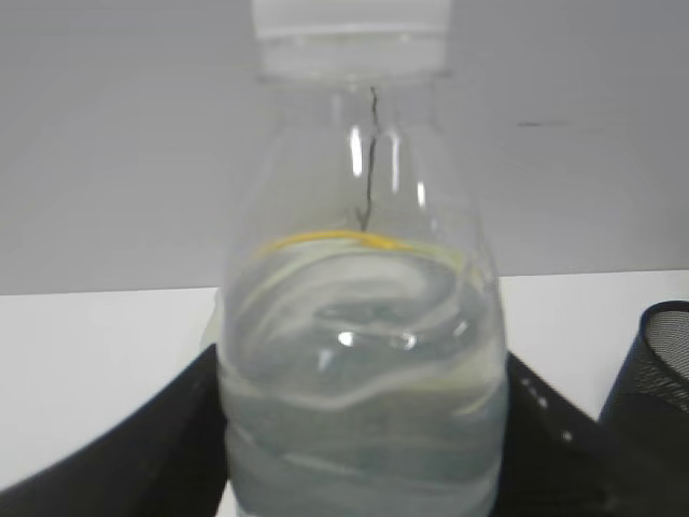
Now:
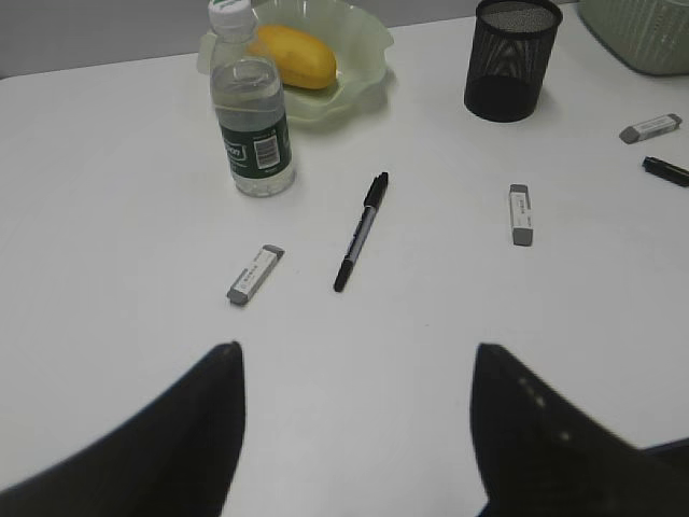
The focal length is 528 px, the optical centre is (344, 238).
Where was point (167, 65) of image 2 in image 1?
[164, 307]
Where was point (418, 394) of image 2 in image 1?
out of view
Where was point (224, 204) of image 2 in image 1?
out of view
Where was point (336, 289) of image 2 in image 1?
out of view
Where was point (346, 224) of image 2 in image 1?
out of view
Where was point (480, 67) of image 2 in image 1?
[632, 413]
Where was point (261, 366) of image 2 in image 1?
out of view
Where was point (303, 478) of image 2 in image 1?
out of view
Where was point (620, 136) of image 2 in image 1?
out of view
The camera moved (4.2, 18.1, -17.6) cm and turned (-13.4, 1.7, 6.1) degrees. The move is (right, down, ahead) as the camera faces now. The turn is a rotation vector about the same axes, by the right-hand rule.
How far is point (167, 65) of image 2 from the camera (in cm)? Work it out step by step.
Same point in image 1: (164, 307)
Lens distortion: small
With the camera's turn undone = (164, 307) rotated by (13.4, -1.7, -6.1) degrees = (150, 203)
Disparity in y = 203 − 65 = 138 px
Pixels from centre = 203 − 238 = -35 px
Depth = (focal length × move down − pixels from centre × move ahead) / disparity = (528 × 18.1 − (-35) × (-17.6)) / 138 = (9556.8 − 616) / 138 = 8940.8 / 138 = 64.8 cm
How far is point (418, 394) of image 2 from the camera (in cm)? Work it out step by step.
Same point in image 1: out of view, so can't triangulate
Depth ≈ 36.4 cm
